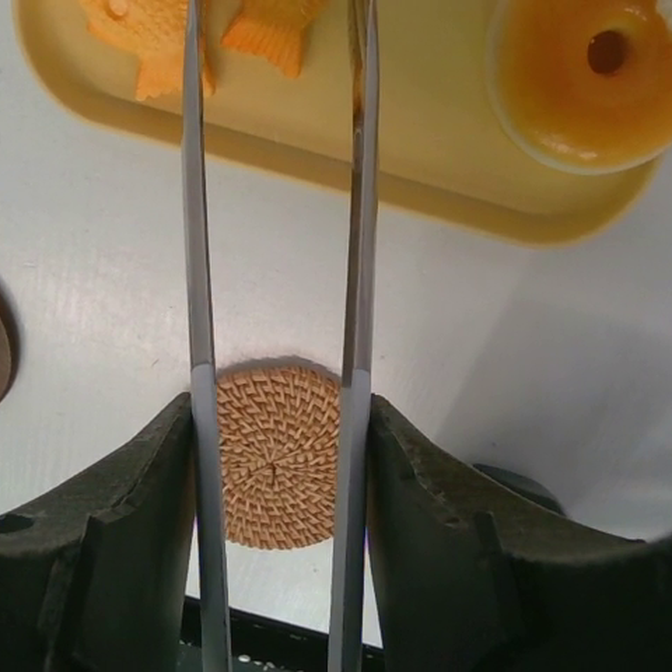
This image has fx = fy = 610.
Q1. If the round orange toy tart at (608, 69) were knocked straight sideways toward the closer of the photo's left and right edges, which edge would it head for, right or left?
A) left B) right
A1. B) right

Q2. If a tool sits on the right side of the round orange toy tart at (608, 69) in the camera's view and pushes it sideways, will the round orange toy tart at (608, 69) move away from the gripper?
A) no B) yes
A2. A) no

